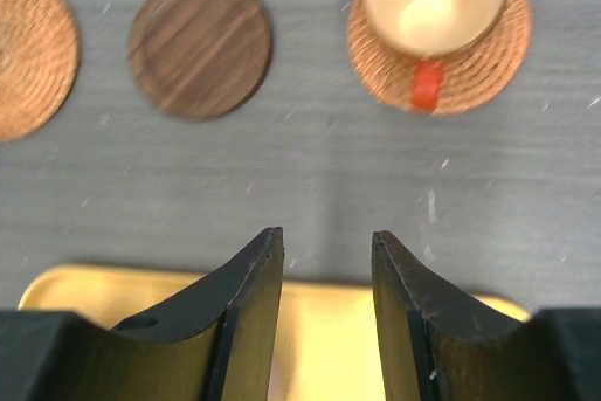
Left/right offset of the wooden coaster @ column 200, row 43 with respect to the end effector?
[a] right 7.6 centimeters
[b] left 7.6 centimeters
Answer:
b
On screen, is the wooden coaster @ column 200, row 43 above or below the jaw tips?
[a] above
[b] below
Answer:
a
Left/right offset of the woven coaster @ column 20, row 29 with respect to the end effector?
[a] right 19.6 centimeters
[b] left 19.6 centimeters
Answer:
b
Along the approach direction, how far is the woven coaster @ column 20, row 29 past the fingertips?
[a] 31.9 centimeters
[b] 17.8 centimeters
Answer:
b
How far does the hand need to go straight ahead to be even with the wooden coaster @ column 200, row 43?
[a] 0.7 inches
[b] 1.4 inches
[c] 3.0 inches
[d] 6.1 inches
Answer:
d
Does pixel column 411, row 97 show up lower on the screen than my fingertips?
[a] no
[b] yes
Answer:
a
